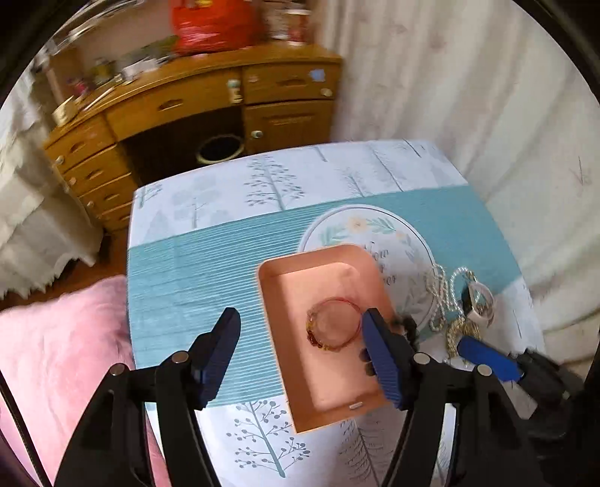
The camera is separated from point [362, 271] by 266 millimetres.
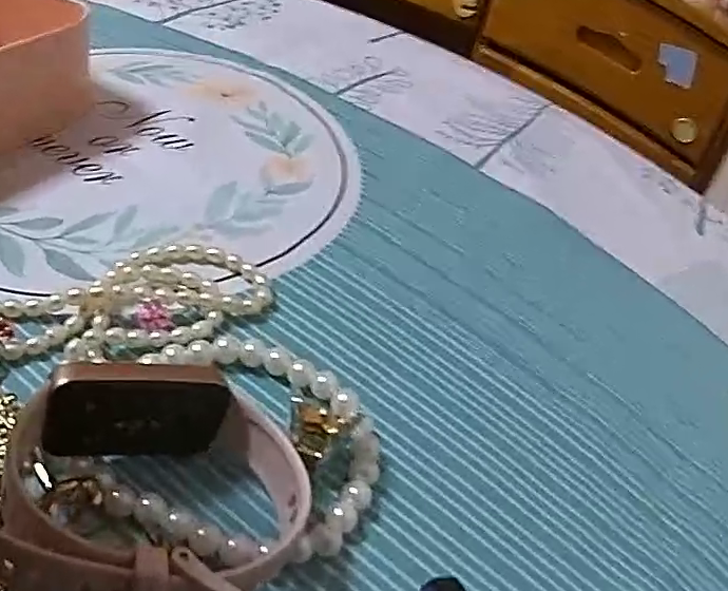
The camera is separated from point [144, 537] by 133 millimetres.
